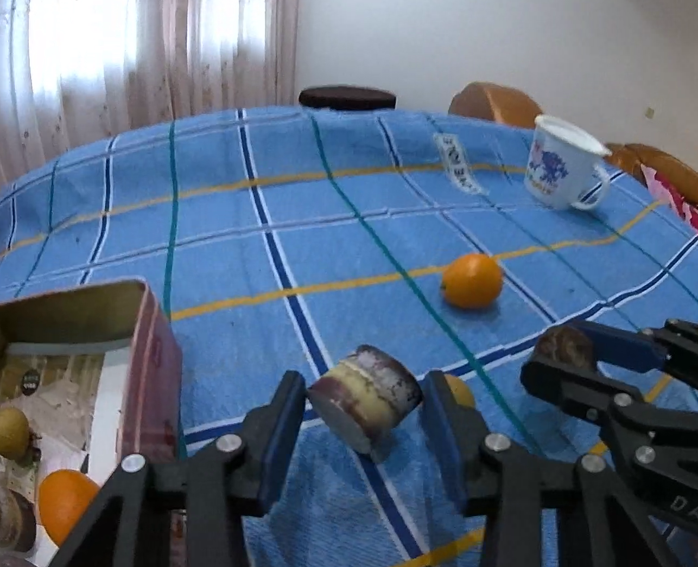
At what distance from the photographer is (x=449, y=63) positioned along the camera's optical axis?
1890 millimetres

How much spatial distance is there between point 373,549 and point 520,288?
0.636ft

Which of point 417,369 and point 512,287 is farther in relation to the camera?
point 512,287

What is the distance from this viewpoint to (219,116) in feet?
1.031

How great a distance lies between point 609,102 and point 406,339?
2845 millimetres

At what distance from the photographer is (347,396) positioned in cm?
10.4

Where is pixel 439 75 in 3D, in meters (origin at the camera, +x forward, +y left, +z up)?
(1.965, -0.622, 1.489)

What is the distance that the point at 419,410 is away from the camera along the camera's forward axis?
0.147 metres

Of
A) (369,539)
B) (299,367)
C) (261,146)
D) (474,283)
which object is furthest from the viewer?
(261,146)

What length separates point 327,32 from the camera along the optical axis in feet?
6.211

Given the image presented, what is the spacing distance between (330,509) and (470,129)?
1.407 ft

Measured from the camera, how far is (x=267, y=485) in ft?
0.219

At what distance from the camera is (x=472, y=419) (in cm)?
8.4

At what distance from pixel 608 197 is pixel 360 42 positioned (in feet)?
7.445

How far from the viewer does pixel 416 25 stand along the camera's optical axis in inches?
69.13

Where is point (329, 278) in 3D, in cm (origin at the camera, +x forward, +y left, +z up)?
(21.3, 1.3, 0.3)

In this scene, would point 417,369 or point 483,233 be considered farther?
point 483,233

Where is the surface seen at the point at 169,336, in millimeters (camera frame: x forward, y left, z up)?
(145, 89, -25)

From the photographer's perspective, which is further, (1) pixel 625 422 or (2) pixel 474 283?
(2) pixel 474 283

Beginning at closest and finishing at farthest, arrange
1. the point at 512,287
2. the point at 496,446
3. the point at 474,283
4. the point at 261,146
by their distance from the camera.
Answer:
1. the point at 496,446
2. the point at 474,283
3. the point at 512,287
4. the point at 261,146

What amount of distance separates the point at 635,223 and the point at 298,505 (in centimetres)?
45.7

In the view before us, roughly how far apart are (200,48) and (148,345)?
5.358 feet

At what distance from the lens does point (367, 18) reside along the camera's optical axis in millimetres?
1785
